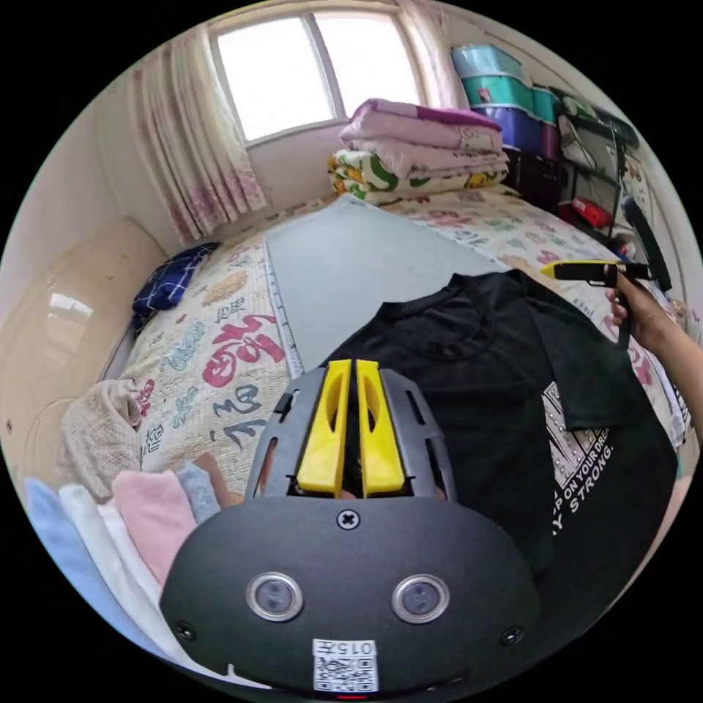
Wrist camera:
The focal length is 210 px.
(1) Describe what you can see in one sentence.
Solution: A gripper with yellow fingers is in front of a black T-shirt with white printing laid out in a bedroom, with folded quilts under a bright window and a person's hand holding another yellow-tipped tool on the right.
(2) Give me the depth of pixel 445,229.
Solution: Approximately 52.7 centimeters.
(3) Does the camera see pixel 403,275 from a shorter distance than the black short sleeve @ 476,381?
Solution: No.
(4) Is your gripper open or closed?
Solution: Almost fully closed
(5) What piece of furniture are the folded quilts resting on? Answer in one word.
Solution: Bed
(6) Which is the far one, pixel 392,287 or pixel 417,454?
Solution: Pixel 392,287.
